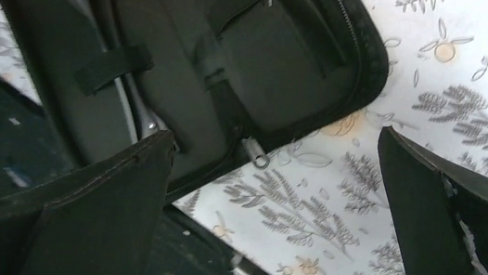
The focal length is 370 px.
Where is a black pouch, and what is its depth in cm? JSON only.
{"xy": [245, 66], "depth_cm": 21.5}
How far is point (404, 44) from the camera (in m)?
0.186
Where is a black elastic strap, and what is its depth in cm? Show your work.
Position in the image: (119, 61)
Endpoints: (78, 82), (147, 51)
Size in the image = sqrt((147 - 78)**2 + (82 - 51)**2) = 76 px
True size ~ 4.3 cm
Depth = focal length * true size / size in the image = 370 * 4.3 / 76 = 20.9 cm
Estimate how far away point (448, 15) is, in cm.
17.6
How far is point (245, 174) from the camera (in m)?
0.231
